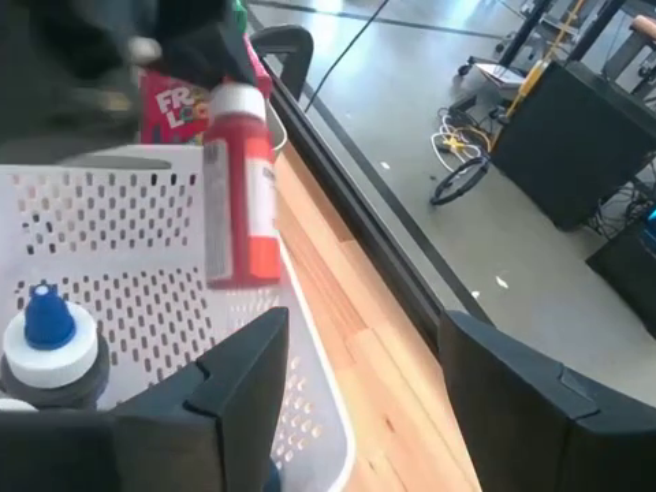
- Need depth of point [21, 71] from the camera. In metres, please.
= 0.10
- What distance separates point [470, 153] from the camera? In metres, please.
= 2.30
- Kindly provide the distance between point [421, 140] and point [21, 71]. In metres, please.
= 2.31
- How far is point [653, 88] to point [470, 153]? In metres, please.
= 1.15
